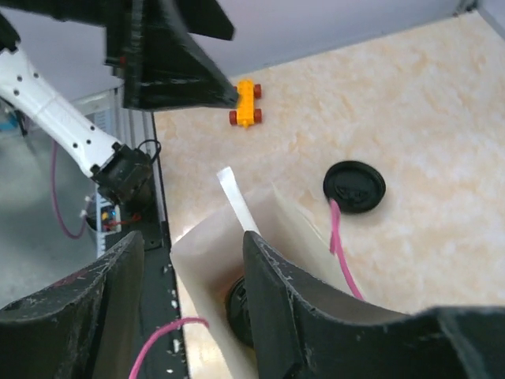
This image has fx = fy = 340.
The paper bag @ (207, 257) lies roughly 191 mm from the fingertips.
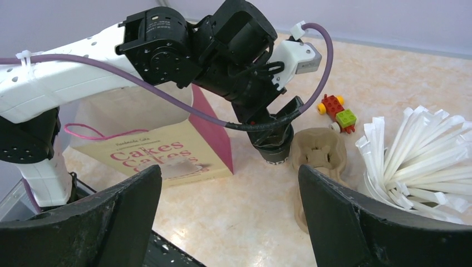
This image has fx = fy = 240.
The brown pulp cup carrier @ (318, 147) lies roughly 428 mm from the fingertips.
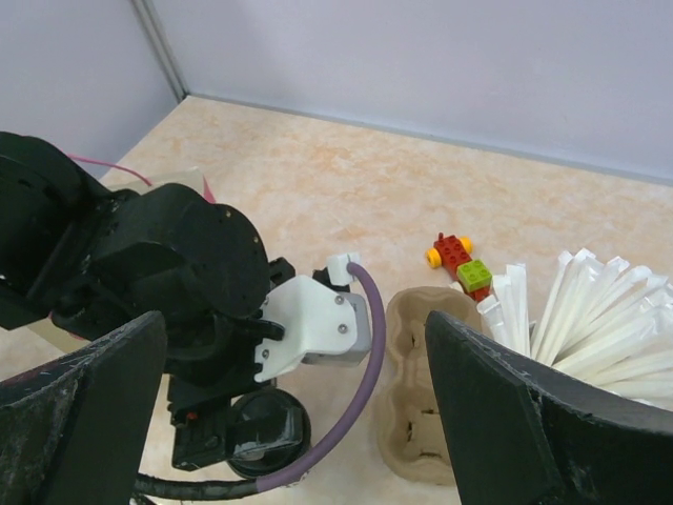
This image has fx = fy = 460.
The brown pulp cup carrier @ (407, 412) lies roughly 400 mm from the fingertips.
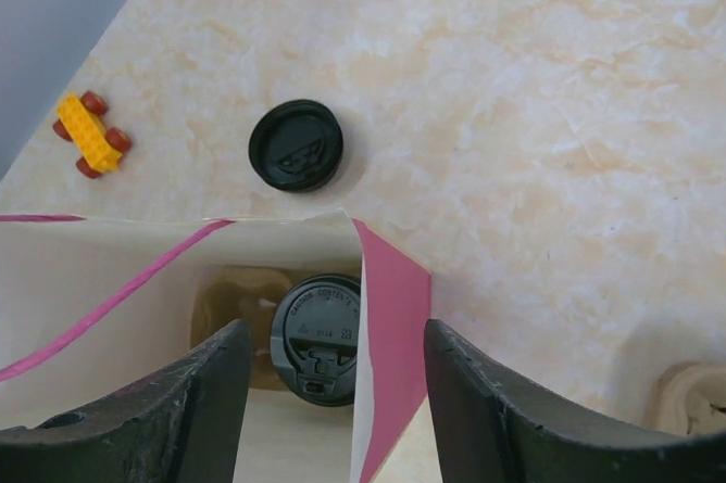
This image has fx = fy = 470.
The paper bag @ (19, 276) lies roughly 214 mm from the fingertips.
